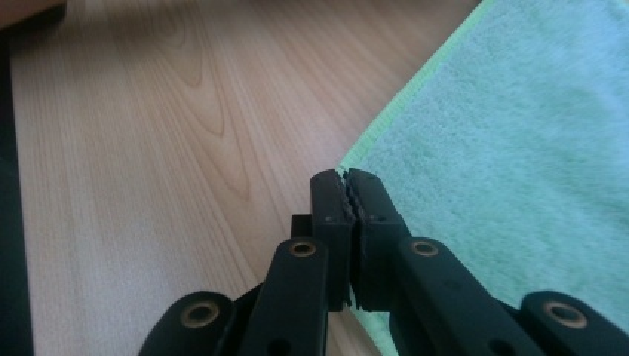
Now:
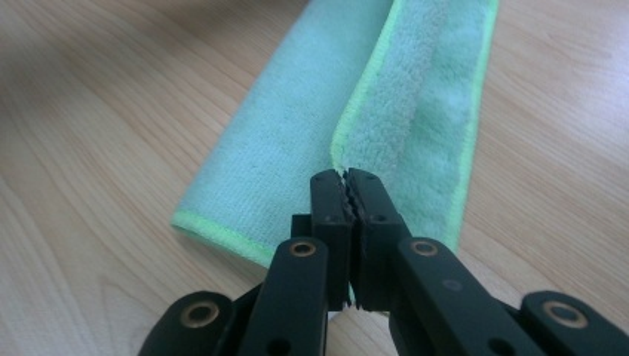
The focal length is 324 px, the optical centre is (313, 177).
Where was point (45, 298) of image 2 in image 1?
out of view
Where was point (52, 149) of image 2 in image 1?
hidden
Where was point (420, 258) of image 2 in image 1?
on the gripper
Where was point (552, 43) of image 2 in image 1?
out of view
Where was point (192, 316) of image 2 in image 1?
on the gripper
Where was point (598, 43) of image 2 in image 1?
out of view
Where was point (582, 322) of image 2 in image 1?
on the gripper
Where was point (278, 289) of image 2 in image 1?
on the gripper
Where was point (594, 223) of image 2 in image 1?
out of view
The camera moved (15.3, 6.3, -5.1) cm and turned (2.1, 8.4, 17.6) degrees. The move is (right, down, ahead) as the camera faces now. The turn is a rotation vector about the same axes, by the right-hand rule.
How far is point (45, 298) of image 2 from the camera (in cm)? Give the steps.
In image 1: out of view, so can't triangulate
Estimated depth ≈ 14.3 cm
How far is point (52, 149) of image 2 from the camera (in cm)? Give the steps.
In image 1: hidden, so can't triangulate
Estimated depth ≈ 18.3 cm
